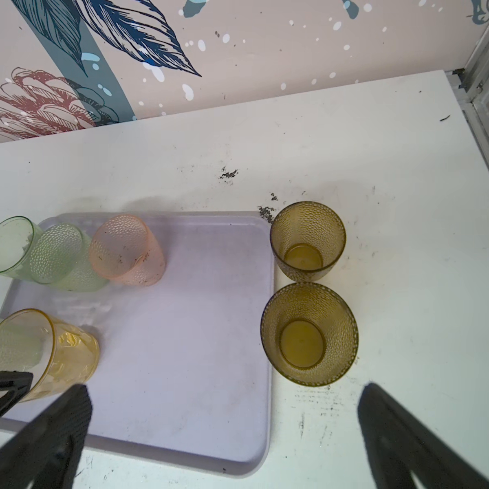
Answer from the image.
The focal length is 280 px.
Can you tell me which way the gripper should slide sideways to avoid the tray at (178, 384)?
right

Should the robot move its gripper left or right to get away from the frosted tumbler at (116, 255)?
right

If you start at the frosted tumbler at (116, 255) and move toward the tray at (178, 384) in the picture, do you go down or up?
down

Quick check: if the gripper pushes 50cm straight ahead, do the fingertips go beyond the frosted tumbler at (116, 255)? Return a boolean.
true

